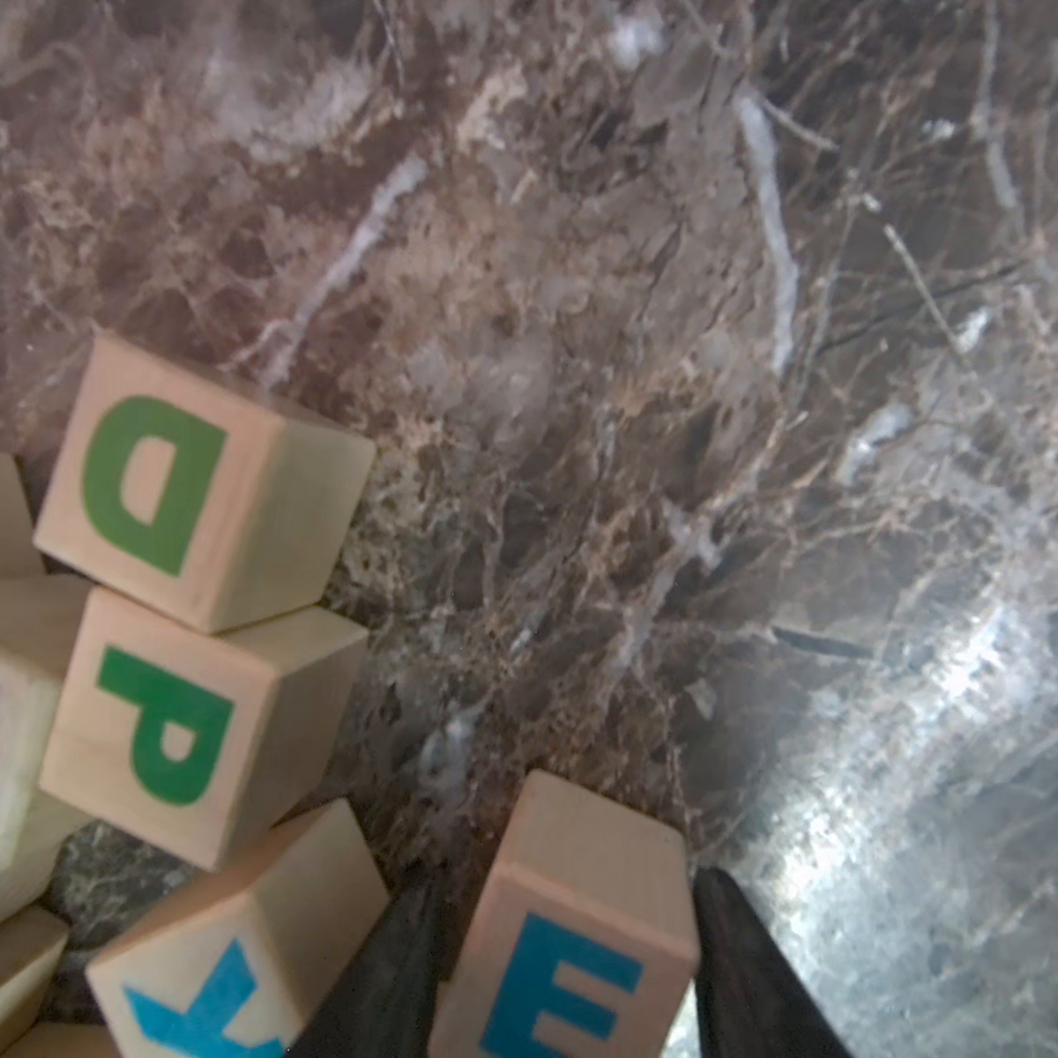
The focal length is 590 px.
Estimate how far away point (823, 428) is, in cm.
9.9
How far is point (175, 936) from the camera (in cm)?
8.4
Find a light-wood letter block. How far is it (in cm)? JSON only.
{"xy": [577, 964], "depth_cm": 7.8}
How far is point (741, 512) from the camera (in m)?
0.101
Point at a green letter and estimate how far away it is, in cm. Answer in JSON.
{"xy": [160, 538], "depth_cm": 8.0}
